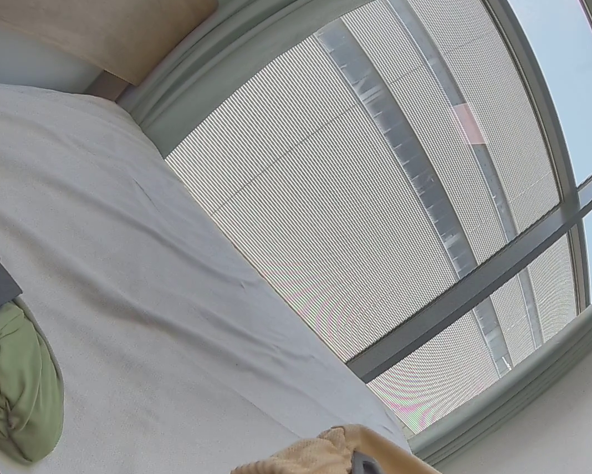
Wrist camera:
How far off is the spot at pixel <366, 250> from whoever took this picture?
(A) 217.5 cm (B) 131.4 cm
(B)
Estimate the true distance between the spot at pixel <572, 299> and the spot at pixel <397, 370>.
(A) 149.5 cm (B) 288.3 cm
(A)
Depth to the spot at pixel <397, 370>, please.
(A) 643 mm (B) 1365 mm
(B)
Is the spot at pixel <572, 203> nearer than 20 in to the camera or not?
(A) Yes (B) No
(B)
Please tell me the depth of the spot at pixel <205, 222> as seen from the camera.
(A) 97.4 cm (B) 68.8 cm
(A)
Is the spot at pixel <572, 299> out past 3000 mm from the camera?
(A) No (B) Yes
(A)
